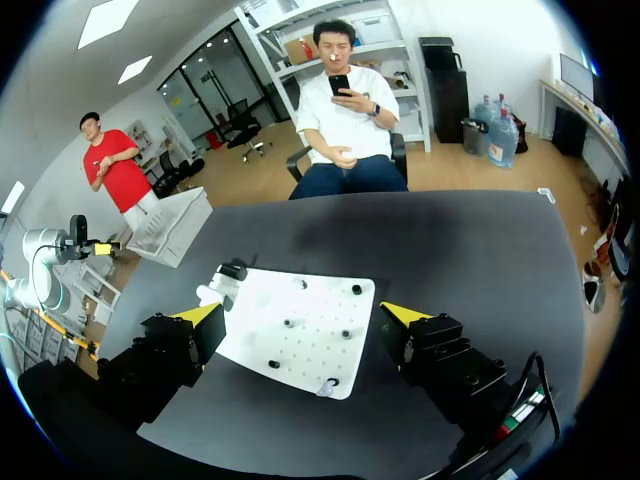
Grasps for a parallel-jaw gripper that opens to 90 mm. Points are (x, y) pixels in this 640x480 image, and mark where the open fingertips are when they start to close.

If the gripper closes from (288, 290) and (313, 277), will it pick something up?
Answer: No

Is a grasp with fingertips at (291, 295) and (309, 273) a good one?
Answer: Yes

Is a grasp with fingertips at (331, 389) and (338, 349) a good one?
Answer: No

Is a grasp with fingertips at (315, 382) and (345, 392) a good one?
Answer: Yes

